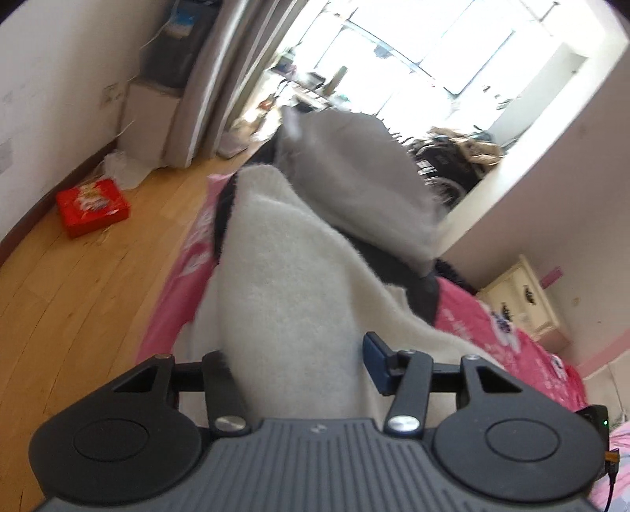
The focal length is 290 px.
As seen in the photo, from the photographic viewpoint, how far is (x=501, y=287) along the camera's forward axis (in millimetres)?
1605

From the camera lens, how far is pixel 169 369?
0.263 feet

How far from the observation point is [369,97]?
260.6 cm

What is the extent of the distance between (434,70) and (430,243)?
305.2 cm

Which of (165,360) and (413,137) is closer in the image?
(165,360)

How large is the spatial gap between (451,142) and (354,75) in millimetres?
1392

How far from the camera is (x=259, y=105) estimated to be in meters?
1.843

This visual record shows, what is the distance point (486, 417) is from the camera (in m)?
0.056

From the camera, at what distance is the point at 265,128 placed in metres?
1.887

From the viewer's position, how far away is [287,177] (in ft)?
0.916

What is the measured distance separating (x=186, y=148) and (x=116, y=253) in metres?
0.554

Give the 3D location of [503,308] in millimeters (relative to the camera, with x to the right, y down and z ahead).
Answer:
(1140, 237, 1525)

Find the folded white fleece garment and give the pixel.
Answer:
(291,299)

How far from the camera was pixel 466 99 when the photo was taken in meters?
2.417

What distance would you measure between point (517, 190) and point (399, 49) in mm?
1957

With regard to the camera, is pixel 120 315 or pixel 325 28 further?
pixel 325 28

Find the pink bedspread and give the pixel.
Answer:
[173, 291]

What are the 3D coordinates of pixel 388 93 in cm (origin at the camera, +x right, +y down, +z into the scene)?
(74.1, -180.6, 255.9)

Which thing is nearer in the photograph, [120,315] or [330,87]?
[120,315]
